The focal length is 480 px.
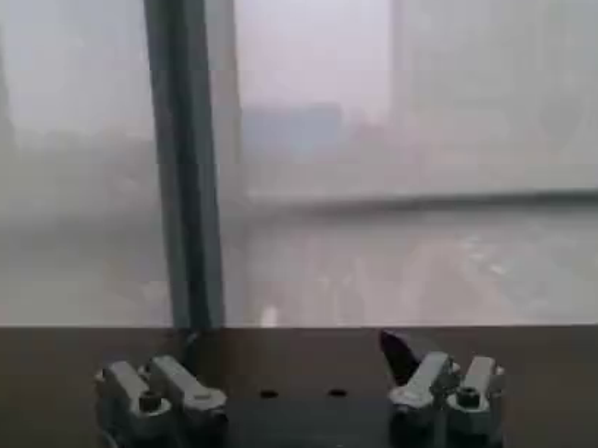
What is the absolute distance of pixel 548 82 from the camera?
77.4 cm

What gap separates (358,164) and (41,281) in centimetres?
60.8

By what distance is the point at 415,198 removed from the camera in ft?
2.671

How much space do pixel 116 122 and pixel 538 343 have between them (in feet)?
2.378

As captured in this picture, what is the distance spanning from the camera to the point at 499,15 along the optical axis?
76.0cm

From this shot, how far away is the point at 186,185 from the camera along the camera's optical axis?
82.7cm

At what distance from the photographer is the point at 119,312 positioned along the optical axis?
0.860 metres

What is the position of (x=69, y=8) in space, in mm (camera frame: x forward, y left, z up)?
(766, 380, 357)

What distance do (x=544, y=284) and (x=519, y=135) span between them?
0.836ft

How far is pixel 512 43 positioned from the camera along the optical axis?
76.6 centimetres

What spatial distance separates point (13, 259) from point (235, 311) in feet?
1.365

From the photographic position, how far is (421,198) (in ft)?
2.669

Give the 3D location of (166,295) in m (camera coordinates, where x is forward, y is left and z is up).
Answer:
(0.855, 0.242, -0.129)

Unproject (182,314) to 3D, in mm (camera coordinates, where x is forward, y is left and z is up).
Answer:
(864, 215, -165)

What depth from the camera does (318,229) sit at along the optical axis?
0.829 m

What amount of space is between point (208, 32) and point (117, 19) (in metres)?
0.152

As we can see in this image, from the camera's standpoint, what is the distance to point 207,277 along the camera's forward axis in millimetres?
850

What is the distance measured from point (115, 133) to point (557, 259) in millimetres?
778
